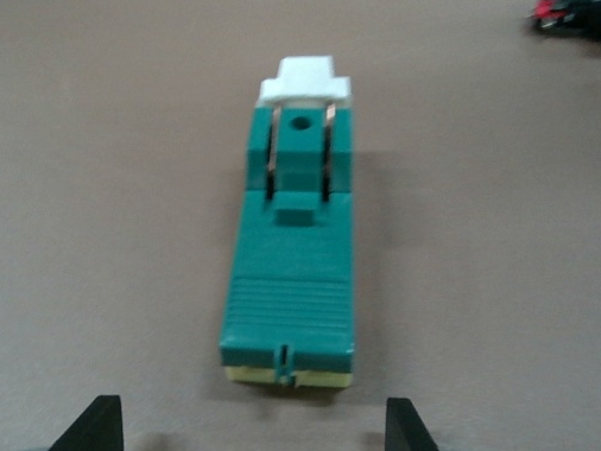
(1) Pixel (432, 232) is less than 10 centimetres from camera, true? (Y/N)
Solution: N.
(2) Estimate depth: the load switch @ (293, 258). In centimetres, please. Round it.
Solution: Depth: 16 centimetres.
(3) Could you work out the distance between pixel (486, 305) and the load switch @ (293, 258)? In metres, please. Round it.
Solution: They're about 0.08 metres apart.
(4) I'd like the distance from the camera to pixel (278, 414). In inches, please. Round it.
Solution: Roughly 6 inches.
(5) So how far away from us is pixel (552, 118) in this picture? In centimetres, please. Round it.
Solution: It's roughly 26 centimetres from the lens.
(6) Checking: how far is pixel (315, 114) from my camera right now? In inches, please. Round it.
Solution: Roughly 7 inches.
